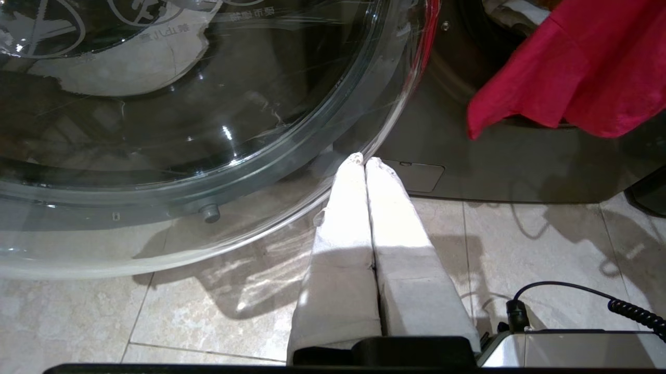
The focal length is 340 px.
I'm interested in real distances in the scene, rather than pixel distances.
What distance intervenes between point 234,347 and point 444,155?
54.8cm

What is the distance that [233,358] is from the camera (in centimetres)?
63.5

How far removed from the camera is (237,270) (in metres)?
0.723

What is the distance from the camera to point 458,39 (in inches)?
18.49

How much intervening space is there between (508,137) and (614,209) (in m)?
0.449

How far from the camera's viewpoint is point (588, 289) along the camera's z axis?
706mm

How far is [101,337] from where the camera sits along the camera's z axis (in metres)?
0.657

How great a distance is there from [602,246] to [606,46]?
0.544 metres

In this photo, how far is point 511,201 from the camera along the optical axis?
2.625 ft

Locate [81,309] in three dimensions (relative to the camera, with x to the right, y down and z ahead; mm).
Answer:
(-509, 240, 683)

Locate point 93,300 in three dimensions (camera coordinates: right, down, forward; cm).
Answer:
(-49.1, 22.4, 69.2)

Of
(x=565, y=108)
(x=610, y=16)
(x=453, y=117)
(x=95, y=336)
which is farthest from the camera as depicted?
(x=95, y=336)

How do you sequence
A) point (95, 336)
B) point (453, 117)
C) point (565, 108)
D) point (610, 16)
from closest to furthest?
point (610, 16), point (565, 108), point (453, 117), point (95, 336)

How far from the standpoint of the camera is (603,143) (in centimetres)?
59.6

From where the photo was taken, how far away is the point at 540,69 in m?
0.445

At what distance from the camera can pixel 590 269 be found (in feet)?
2.391

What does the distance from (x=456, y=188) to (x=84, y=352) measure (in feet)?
2.710

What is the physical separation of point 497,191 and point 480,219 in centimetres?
7.8

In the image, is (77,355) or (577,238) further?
(577,238)

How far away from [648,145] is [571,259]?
276mm

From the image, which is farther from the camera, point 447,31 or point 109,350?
point 109,350

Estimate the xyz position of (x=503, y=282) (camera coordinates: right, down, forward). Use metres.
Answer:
(0.367, 0.194, 0.713)

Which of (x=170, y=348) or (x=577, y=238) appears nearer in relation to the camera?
(x=170, y=348)
